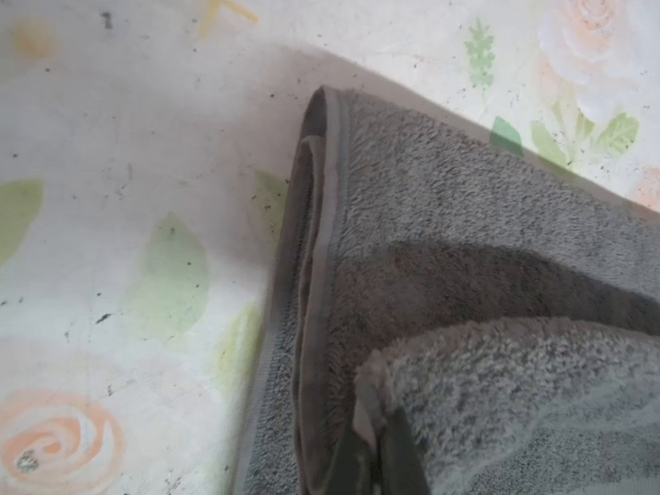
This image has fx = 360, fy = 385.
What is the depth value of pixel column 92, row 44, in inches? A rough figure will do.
5
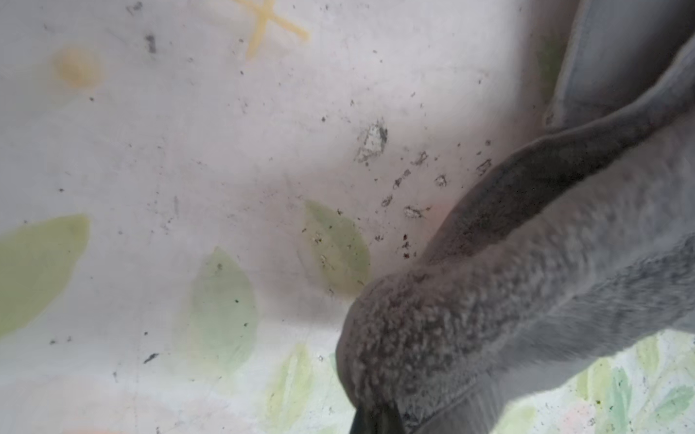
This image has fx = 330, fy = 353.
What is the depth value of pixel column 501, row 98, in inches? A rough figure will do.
6
